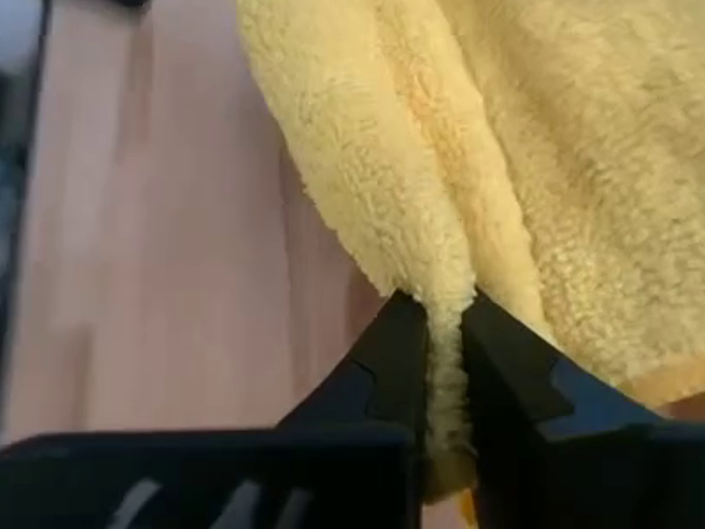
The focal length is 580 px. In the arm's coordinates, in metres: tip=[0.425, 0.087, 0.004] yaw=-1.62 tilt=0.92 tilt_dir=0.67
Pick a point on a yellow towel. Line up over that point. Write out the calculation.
Yellow towel: pixel (420, 275)
Going straight down, the gripper lands at: (470, 316)
Error right in the picture ≈ 0.003 m
Error up in the picture ≈ 0.005 m
Picture right, in the arm's axes = (cos(yaw), sin(yaw)) = (cos(-1.62), sin(-1.62)) = (-0.049, -0.999)
Picture up, in the arm's axes = (-sin(yaw), cos(yaw)) = (0.999, -0.049)
Move = error right * picture right + error up * picture up = 0.003 * (-0.049, -0.999) + 0.005 * (0.999, -0.049) = (0.005, -0.003) m
Target = tip + move = (0.425, 0.087) + (0.005, -0.003) = (0.430, 0.084) m
Length of the move = sqrt(0.005^2 + (-0.003)^2) = 0.006 m
Lined up before the move (within 0.02 m)? 0.006 < 0.02, so yes
